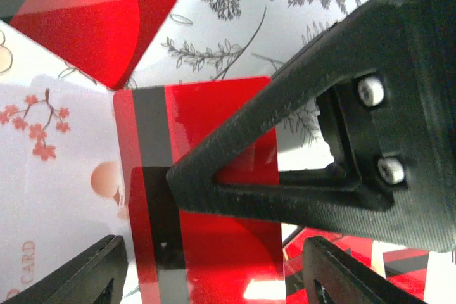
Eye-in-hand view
The planar move that aligns the end effector with the card at x=53, y=191 is 5.3cm left and 2.2cm up.
